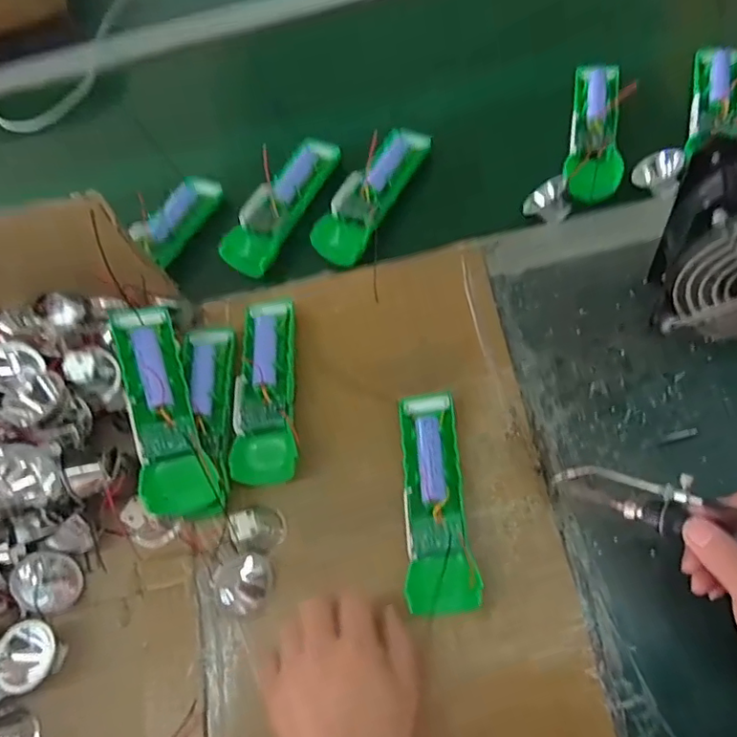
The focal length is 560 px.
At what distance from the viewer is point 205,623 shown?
397mm

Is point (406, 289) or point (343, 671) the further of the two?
point (406, 289)

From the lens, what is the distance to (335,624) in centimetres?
33.8

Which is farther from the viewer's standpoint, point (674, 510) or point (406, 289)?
point (406, 289)

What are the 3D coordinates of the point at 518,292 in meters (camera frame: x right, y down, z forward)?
(0.133, -0.062, 0.482)

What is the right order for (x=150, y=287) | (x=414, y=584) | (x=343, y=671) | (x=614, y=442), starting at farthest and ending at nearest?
1. (x=150, y=287)
2. (x=614, y=442)
3. (x=414, y=584)
4. (x=343, y=671)

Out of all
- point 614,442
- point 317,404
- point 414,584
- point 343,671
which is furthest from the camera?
point 317,404

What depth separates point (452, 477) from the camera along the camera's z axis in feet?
1.297

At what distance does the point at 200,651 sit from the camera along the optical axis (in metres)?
0.385

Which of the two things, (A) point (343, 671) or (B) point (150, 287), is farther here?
(B) point (150, 287)

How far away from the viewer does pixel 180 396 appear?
0.442m

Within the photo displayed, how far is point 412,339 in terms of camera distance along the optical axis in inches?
18.58

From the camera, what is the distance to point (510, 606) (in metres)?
0.366

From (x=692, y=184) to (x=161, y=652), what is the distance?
18.69 inches

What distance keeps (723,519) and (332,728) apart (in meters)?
0.250

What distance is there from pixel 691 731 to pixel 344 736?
21.8 centimetres

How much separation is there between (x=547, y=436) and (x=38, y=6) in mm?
696

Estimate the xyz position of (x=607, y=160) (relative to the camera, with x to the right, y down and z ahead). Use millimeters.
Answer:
(212, -178, 493)

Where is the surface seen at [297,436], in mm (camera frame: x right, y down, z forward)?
(-51, 56, 443)

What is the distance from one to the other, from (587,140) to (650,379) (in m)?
0.226

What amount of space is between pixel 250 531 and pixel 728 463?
0.353m

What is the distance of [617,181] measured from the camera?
0.483 metres

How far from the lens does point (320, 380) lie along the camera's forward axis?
0.461 metres
